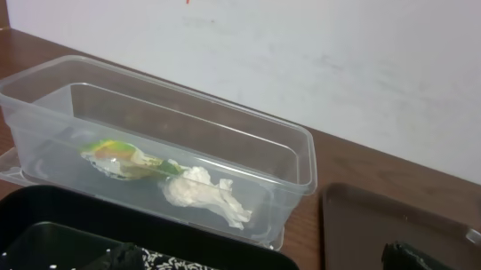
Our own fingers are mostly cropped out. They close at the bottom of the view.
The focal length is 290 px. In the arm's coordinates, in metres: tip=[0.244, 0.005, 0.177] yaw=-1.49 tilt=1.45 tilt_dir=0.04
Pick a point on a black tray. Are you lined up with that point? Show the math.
Black tray: at (29, 220)
Going straight down, the gripper lands: below the picture
Error right in the picture ≈ -0.164 m
Error up in the picture ≈ 0.125 m
Picture right, in the arm's axes = (cos(yaw), sin(yaw)) = (cos(-1.49), sin(-1.49)) = (0.081, -0.997)
Picture up, in the arm's axes = (-sin(yaw), cos(yaw)) = (0.997, 0.081)
Move = error right · picture right + error up · picture up = -0.164 · (0.081, -0.997) + 0.125 · (0.997, 0.081) = (0.111, 0.174) m
Target = tip + move = (0.244, 0.005) + (0.111, 0.174) = (0.355, 0.179) m
Length of the move = √(0.111² + 0.174²) = 0.206 m
Lined up (within 0.02 m)? 0.206 ≥ 0.02, so no
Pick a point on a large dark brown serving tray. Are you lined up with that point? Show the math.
Large dark brown serving tray: at (369, 221)
Going straight down, the gripper lands: below the picture
Error right in the picture ≈ 0.226 m
Error up in the picture ≈ 0.239 m
Picture right, in the arm's axes = (cos(yaw), sin(yaw)) = (cos(-1.49), sin(-1.49)) = (0.081, -0.997)
Picture up, in the arm's axes = (-sin(yaw), cos(yaw)) = (0.997, 0.081)
Move = error right · picture right + error up · picture up = 0.226 · (0.081, -0.997) + 0.239 · (0.997, 0.081) = (0.257, -0.206) m
Target = tip + move = (0.244, 0.005) + (0.257, -0.206) = (0.501, -0.201) m
Length of the move = √(0.257² + (-0.206)²) = 0.329 m
Lined up (within 0.02 m)? 0.329 ≥ 0.02, so no
